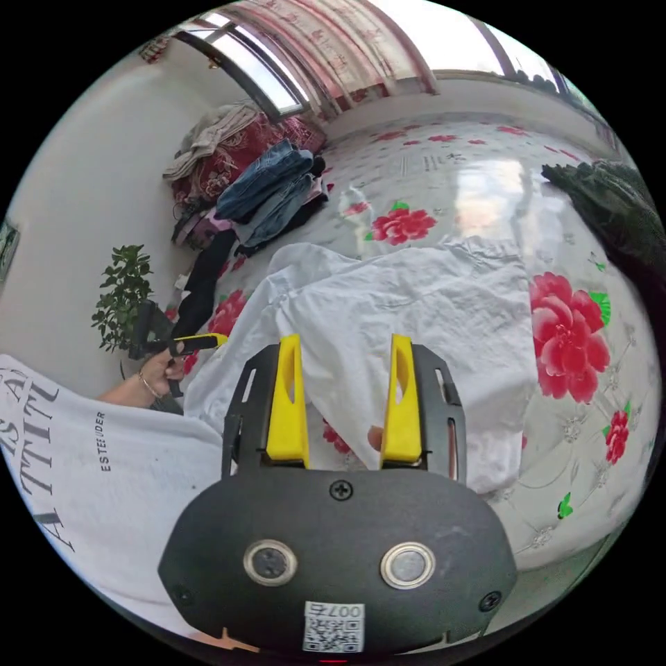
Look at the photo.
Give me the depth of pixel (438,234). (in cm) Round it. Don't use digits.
forty-one centimetres
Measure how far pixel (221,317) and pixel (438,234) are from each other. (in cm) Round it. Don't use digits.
eighty-one centimetres
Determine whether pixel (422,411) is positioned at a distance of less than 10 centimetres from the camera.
yes
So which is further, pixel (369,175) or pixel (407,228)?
pixel (369,175)
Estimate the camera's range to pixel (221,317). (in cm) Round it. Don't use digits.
seventy-four centimetres
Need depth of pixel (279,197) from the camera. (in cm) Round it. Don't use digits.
sixty-five centimetres
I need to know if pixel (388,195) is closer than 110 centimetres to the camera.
yes
